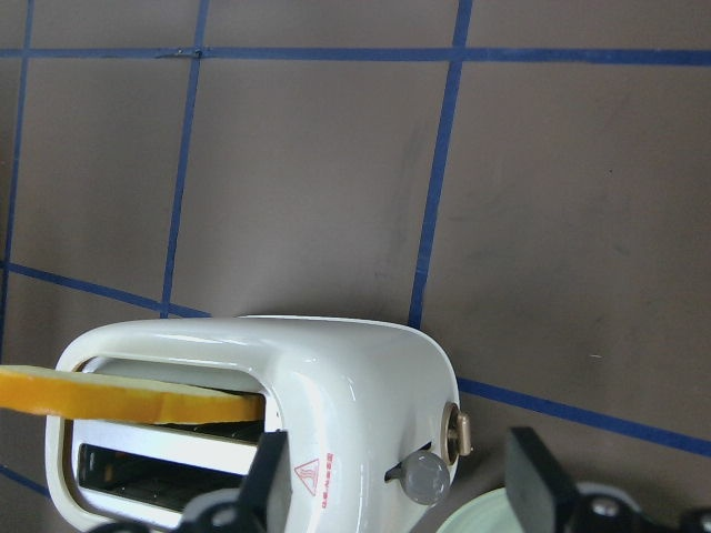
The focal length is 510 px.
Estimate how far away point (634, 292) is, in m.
0.334
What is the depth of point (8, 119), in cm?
58.1
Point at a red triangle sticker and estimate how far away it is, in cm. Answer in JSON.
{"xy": [307, 472], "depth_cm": 24.0}
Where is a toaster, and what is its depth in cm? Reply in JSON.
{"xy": [361, 393], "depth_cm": 23.8}
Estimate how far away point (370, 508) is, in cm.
23.2
